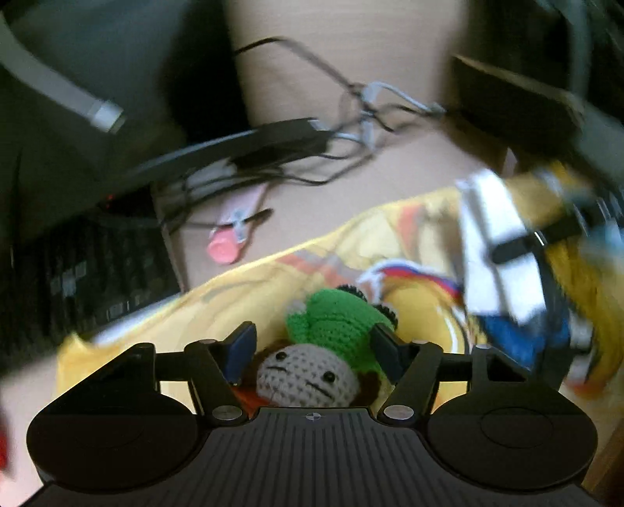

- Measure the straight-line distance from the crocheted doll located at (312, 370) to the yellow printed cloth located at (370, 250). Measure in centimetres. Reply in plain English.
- About 15.0 cm.
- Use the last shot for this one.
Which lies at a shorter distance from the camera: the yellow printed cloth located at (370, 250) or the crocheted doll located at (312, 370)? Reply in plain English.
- Closer: the crocheted doll
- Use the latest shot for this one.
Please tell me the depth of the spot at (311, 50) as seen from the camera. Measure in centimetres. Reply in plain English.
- Somewhere near 31.2 cm.
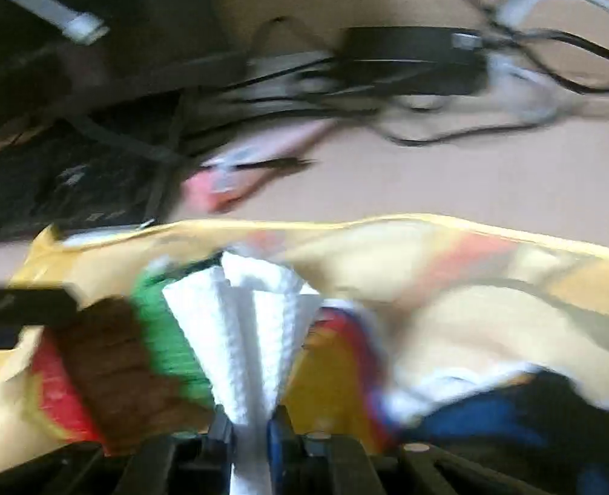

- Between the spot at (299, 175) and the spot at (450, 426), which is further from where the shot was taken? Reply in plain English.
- The spot at (299, 175) is more distant.
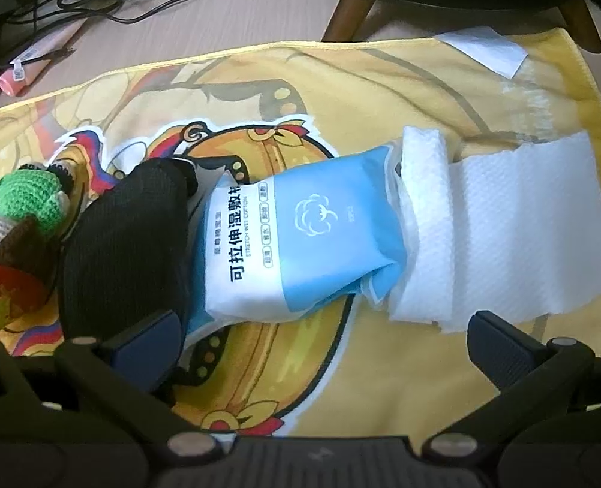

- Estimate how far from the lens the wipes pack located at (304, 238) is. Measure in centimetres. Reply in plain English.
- About 19.0 cm.
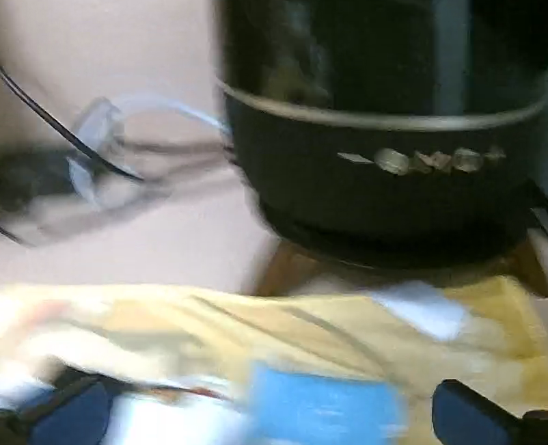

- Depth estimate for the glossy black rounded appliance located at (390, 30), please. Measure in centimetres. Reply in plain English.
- It's 21.6 cm away.
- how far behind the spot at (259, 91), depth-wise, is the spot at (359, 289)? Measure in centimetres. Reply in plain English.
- 9.0 cm more distance.
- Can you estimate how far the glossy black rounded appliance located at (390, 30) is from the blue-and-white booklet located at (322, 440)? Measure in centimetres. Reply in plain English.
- It's about 17.9 cm.
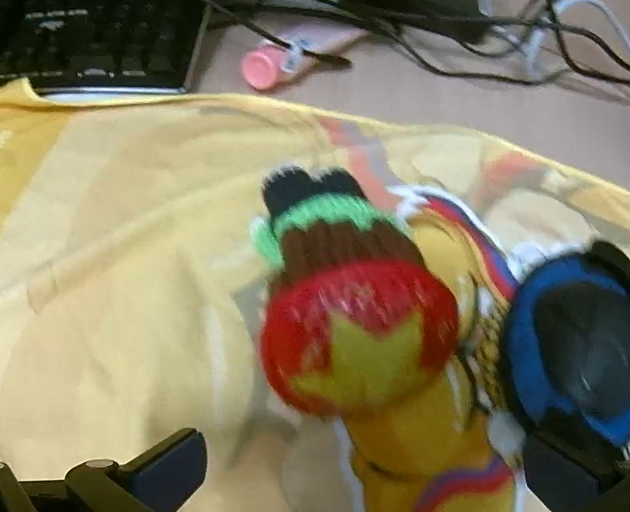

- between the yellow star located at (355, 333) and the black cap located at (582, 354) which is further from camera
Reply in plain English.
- I'd go with the black cap.
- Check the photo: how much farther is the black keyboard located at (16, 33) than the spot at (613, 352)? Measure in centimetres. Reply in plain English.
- The gap is 6.9 cm.
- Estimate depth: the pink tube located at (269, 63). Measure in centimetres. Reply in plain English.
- 29.8 cm, roughly.
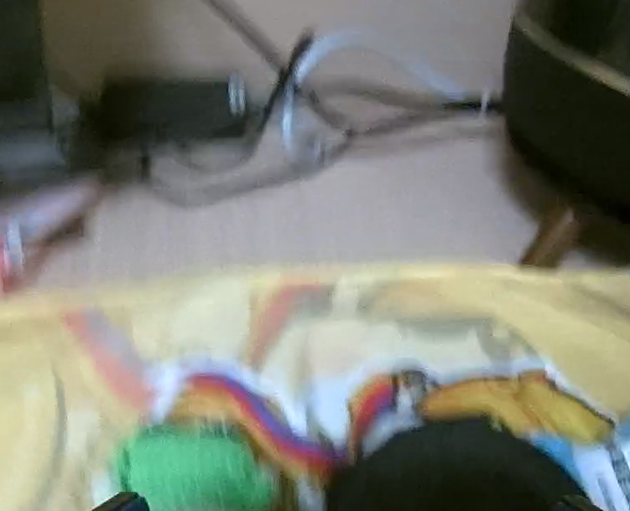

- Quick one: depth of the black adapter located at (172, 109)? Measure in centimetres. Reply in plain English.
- Estimated at 44.1 cm.
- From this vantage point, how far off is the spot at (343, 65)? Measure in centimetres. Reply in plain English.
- About 47.8 cm.
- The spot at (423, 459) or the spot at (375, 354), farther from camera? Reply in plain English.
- The spot at (375, 354) is the more distant one.
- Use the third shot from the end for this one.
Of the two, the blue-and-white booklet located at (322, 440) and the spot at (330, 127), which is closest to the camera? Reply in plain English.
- The blue-and-white booklet located at (322, 440) is closest.
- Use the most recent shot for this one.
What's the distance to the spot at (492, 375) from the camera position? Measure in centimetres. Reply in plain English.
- 31.2 cm.
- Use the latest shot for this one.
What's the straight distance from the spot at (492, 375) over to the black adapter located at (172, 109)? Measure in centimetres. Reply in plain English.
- I get 28.9 cm.
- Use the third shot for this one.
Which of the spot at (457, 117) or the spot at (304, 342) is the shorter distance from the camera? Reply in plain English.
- the spot at (304, 342)
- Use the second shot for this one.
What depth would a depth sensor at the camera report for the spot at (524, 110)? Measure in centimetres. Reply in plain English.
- Roughly 28.5 cm from the viewpoint.
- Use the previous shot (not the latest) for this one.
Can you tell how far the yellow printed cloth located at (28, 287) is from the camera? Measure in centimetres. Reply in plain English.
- Estimated at 21.4 cm.
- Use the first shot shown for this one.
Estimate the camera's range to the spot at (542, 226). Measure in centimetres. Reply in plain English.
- I'd estimate 13.7 cm.
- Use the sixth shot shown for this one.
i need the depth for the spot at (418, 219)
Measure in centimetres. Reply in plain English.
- 41.8 cm, roughly.
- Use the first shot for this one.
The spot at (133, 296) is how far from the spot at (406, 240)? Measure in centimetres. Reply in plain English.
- Roughly 24.1 cm.
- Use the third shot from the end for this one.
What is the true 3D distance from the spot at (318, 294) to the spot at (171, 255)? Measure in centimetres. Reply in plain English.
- About 12.0 cm.
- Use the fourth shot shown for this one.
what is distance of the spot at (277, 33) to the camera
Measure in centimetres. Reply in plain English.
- That's 23.2 cm.
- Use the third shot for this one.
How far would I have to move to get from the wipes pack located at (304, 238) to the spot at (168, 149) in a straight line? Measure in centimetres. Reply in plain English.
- They're about 14.8 cm apart.
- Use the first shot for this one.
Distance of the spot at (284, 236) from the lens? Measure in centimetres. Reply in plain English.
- About 27.4 cm from the camera.
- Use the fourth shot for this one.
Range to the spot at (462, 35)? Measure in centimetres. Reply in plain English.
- I'd say 21.2 cm.
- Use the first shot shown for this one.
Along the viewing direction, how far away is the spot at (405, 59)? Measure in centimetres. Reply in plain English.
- It's about 35.5 cm away.
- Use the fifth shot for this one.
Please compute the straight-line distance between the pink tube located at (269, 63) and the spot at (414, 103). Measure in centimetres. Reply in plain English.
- About 10.8 cm, straight-line.
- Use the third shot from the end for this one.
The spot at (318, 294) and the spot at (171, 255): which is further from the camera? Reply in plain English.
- The spot at (171, 255) lies farther out.
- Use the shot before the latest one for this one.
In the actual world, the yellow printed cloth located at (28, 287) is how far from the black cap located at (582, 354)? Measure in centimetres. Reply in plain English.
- Approximately 27.3 cm.
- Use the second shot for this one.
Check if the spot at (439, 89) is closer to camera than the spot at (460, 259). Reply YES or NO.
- NO
